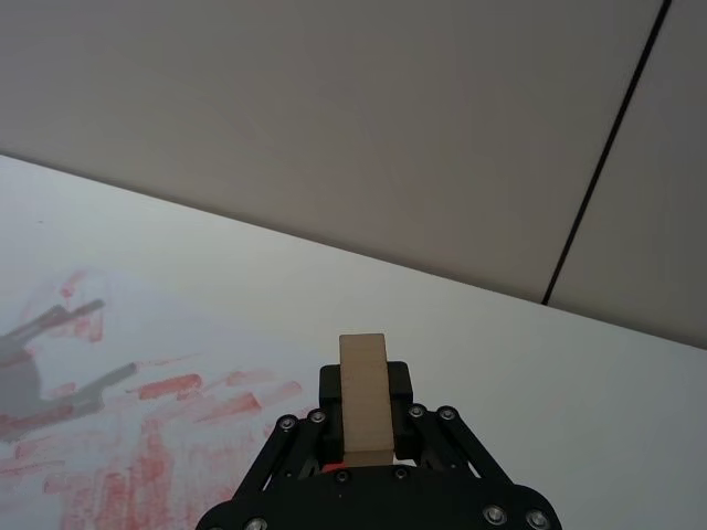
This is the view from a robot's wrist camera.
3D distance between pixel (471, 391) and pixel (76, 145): 53 centimeters.
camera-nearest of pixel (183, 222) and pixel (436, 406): Pixel (436, 406).
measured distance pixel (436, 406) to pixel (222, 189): 31 centimeters.
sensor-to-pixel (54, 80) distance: 47 centimeters.
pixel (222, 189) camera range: 47 centimeters.
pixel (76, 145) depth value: 53 centimeters.
